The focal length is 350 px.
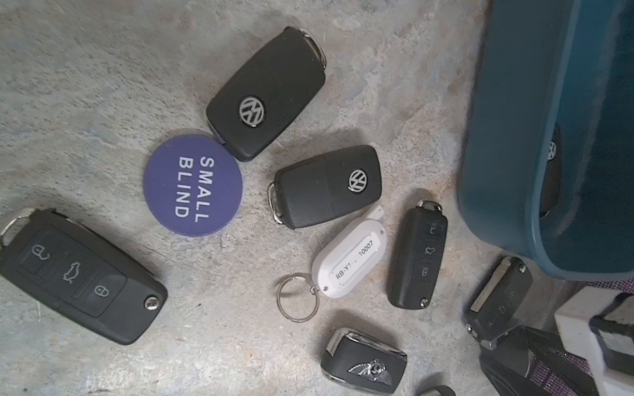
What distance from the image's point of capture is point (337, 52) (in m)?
0.201

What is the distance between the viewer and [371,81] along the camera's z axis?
0.212 m

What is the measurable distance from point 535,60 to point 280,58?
0.462ft

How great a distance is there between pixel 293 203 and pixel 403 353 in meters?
0.128

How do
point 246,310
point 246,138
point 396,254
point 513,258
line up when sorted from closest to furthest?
1. point 246,138
2. point 246,310
3. point 396,254
4. point 513,258

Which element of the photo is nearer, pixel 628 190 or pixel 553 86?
pixel 553 86

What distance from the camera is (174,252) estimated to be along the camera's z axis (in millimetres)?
172

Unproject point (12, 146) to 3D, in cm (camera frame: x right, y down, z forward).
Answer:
(-12.4, -1.9, 14.2)

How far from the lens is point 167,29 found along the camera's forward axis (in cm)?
16.3

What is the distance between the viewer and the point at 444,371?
0.884 ft

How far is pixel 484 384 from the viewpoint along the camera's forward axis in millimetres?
293

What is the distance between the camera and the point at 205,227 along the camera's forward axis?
17.4cm

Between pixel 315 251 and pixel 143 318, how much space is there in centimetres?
9.6

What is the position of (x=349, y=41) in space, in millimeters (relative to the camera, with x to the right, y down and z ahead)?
(18, -82, 204)

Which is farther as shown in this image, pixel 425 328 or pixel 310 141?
pixel 425 328

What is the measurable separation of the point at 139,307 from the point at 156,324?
2.3cm

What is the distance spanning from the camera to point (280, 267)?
0.649ft

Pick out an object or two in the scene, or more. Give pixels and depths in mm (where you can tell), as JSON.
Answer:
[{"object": "dark teal storage box", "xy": [522, 82], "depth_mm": 205}, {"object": "ring", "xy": [347, 257]}, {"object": "purple token", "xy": [194, 181], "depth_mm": 170}]
